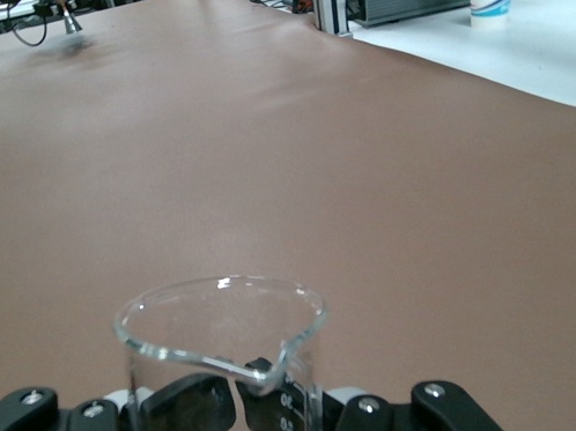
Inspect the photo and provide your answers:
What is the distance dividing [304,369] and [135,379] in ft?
0.271

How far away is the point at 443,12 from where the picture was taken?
2.694 feet

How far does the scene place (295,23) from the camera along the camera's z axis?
34.58 inches

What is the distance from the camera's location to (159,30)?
42.06 inches

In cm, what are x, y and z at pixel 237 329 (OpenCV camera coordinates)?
(-1.7, 4.0, 15.6)

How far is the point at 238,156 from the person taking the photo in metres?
0.435

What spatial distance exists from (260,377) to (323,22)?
719 mm

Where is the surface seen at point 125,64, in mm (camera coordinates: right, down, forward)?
(-312, -291, 836)

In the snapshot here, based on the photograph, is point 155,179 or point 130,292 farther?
point 155,179

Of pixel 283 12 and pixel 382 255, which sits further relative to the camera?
pixel 283 12

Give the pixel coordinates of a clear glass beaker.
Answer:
(222, 365)

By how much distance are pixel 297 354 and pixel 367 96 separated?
0.385 meters

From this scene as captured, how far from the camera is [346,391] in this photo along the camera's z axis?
0.417 ft

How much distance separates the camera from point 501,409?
0.654 feet

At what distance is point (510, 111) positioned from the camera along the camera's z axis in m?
0.427

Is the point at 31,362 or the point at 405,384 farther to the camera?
the point at 31,362

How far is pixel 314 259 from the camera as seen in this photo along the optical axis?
297 mm

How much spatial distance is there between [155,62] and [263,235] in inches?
23.88
